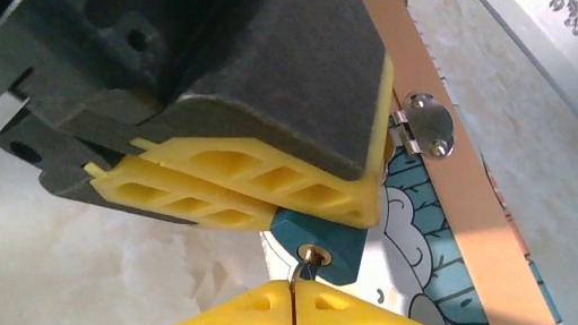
Input: How far off is the box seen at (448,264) from whoever took this picture (centimeters)?
Output: 11.6 cm
Input: How far left or right of the fingertips is the box (centimeters)?
Output: right: 4.1 cm
